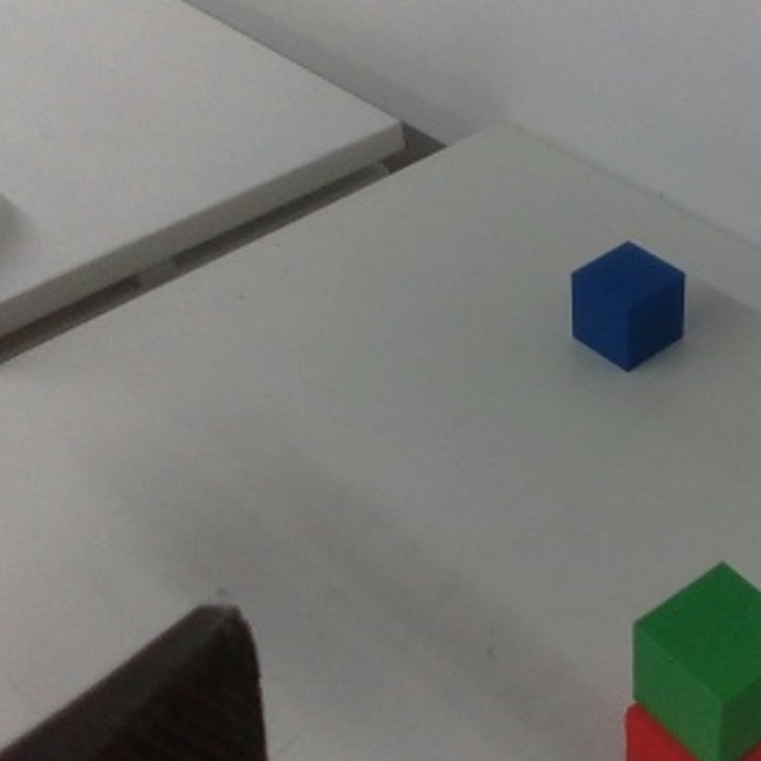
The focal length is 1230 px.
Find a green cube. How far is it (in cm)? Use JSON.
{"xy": [721, 647], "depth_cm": 46.9}
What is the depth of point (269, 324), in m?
0.81
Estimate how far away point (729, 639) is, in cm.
47.2
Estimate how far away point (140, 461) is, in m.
0.72
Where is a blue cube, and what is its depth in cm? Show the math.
Position in the image: (630, 288)
Opposite edges: (628, 244), (628, 368)
Size in the image = 368 - 244 = 124 px
Actual size: about 7.7 cm
Distance from the camera = focal length * actual size / size in the image = 1230 * 7.7 / 124 = 76.4 cm
